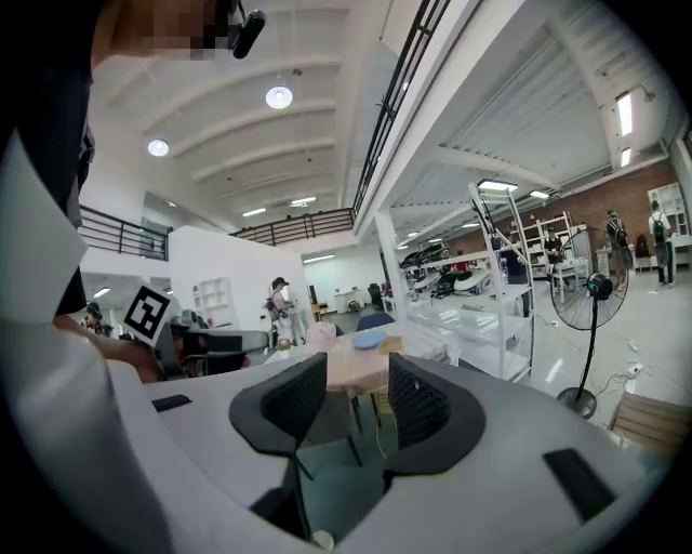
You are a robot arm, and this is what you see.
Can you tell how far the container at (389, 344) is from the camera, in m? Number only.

0.939

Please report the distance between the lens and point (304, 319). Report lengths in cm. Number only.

366.2

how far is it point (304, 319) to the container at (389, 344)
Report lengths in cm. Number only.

309.0

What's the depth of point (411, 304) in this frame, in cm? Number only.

291.2

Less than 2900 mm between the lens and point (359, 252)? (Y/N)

N

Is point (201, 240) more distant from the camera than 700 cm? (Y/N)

N

